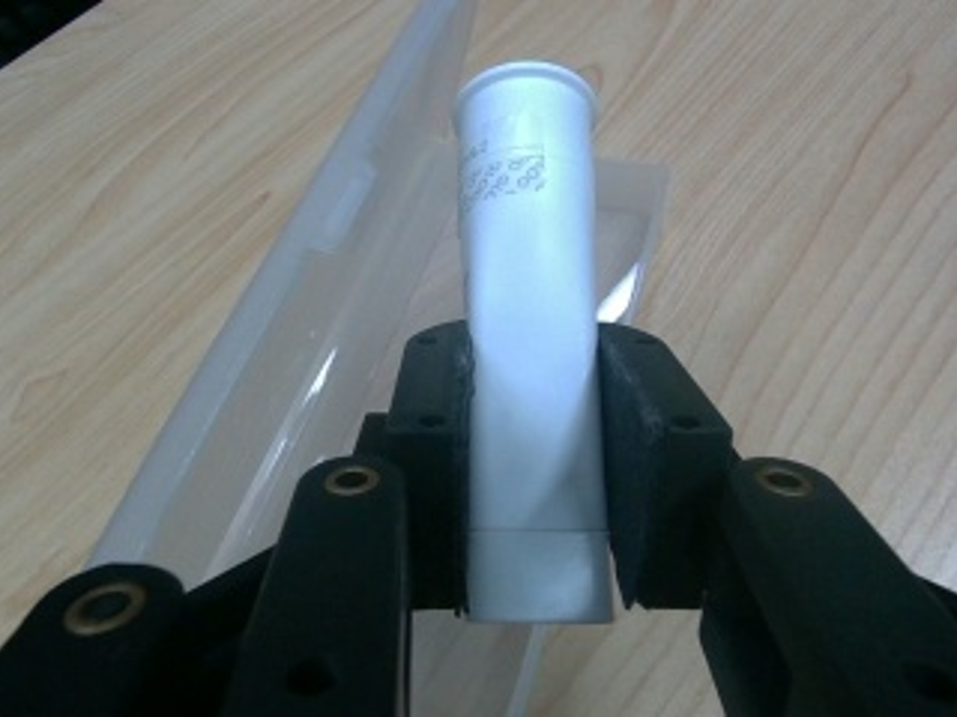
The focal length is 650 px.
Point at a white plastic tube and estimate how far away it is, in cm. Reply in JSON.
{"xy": [527, 103], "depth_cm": 10.5}
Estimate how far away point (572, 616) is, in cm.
8.6
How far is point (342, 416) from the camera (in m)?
0.19
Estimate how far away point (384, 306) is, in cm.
20.1
